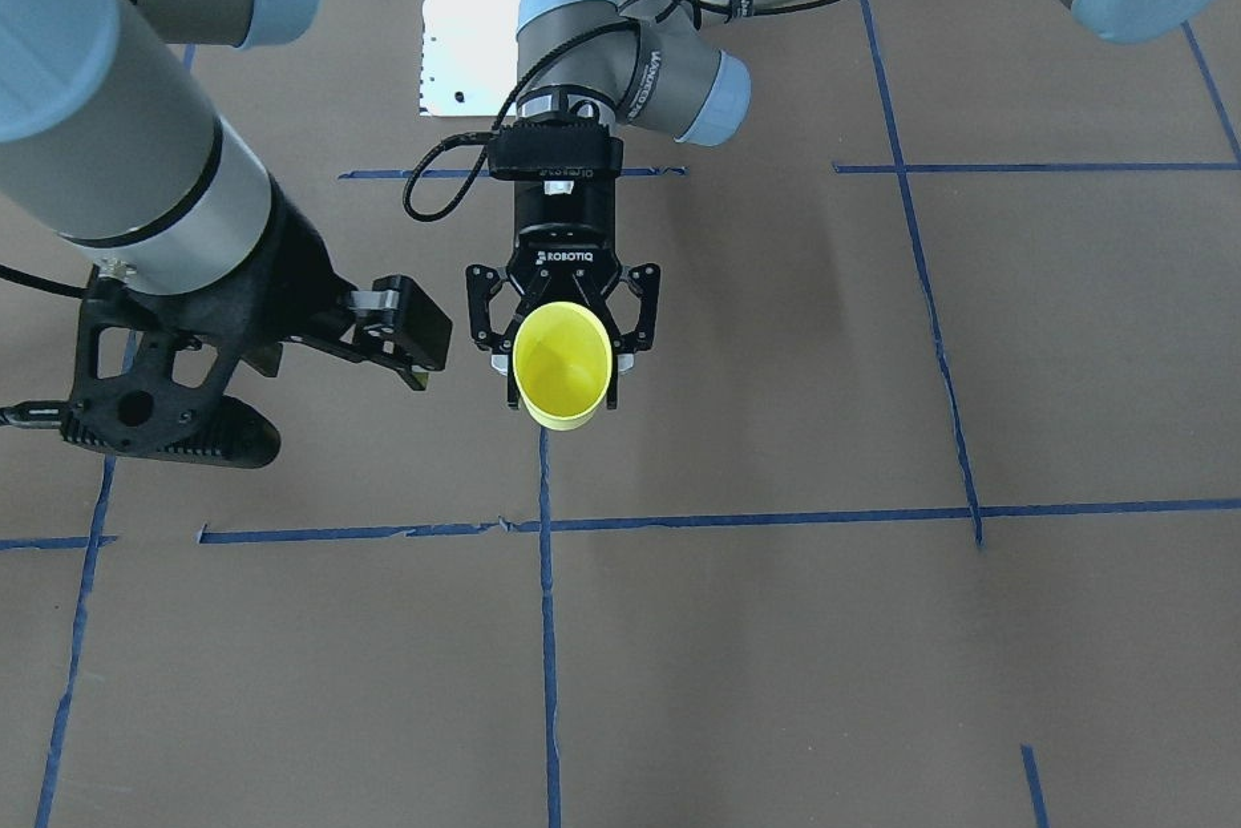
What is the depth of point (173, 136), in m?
0.305
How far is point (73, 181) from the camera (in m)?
0.290
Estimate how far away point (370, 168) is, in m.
0.989
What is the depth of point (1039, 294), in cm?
96.1
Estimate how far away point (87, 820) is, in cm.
72.4
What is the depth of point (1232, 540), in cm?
85.3
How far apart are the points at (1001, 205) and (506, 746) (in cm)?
76.2
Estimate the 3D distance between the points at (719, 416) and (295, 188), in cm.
50.9
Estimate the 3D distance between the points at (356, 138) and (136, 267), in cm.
71.7
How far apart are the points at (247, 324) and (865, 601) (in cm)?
60.6
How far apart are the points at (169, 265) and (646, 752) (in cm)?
56.7
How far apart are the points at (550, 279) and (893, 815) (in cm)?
51.3
